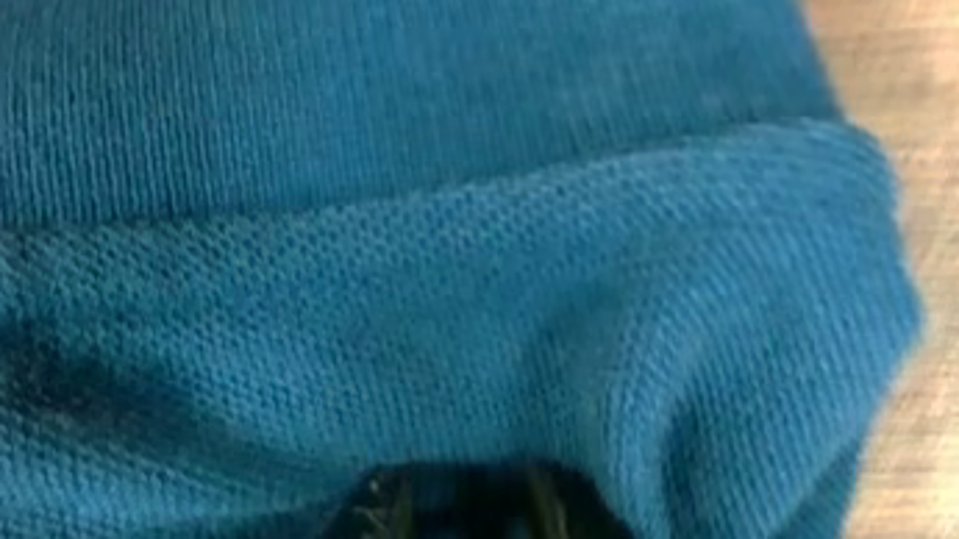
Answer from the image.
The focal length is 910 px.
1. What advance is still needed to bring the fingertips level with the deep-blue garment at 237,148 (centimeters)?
The remaining forward travel before the fingers are even with the deep-blue garment at 237,148 is 1.4 cm.
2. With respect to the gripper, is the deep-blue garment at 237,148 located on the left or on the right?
Relative to the end effector, the deep-blue garment at 237,148 falls on the left.
